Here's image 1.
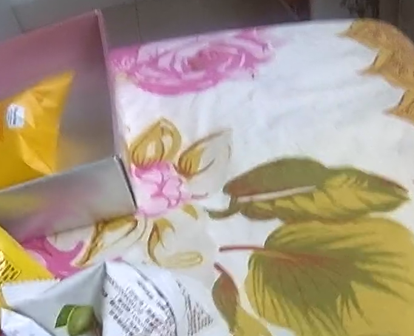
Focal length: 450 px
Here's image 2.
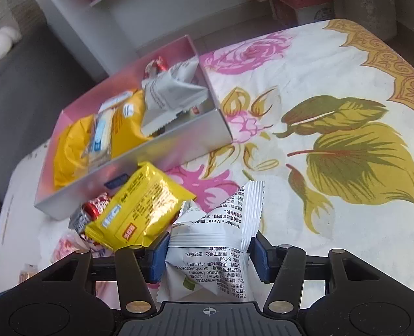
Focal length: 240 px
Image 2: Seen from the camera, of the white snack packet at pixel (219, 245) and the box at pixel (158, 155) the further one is the box.
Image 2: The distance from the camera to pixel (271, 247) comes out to 10 cm.
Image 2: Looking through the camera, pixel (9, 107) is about 55 cm away.
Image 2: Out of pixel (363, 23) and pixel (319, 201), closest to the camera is pixel (319, 201).
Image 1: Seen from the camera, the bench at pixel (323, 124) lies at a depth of 30 cm.
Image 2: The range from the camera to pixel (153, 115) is 23 cm.
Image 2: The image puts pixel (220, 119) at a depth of 21 cm.
